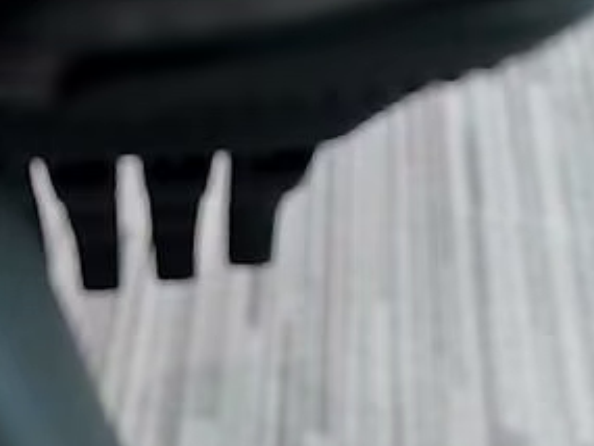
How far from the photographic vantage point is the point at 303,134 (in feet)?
0.250

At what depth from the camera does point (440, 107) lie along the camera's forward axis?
811mm

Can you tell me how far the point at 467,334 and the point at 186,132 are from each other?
64.6 centimetres

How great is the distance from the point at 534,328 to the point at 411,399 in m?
0.157

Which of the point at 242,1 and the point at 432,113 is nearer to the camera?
the point at 242,1

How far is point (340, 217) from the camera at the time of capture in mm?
712

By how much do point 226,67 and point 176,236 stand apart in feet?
0.246

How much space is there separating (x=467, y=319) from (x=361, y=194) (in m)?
0.171

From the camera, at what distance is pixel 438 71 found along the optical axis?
0.070 m

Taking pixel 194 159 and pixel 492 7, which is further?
pixel 194 159

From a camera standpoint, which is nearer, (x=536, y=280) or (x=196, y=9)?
(x=196, y=9)

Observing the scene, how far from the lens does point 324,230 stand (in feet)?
2.298

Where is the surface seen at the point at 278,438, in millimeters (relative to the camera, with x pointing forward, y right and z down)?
(581, -18, 201)

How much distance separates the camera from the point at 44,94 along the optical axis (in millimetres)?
59

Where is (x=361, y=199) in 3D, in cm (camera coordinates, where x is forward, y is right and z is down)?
(73.0, 6.8, -2.5)

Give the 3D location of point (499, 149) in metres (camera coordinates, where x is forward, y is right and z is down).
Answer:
(0.799, 0.226, -0.083)

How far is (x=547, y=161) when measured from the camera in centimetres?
80.3

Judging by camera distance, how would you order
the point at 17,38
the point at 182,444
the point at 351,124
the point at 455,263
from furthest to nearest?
the point at 455,263 → the point at 182,444 → the point at 351,124 → the point at 17,38

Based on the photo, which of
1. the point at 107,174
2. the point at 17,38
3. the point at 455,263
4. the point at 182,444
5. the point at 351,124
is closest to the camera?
the point at 17,38

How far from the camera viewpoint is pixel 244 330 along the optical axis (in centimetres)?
62.5

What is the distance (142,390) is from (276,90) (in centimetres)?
55.3

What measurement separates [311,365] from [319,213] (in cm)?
17.3

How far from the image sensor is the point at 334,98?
2.73 inches
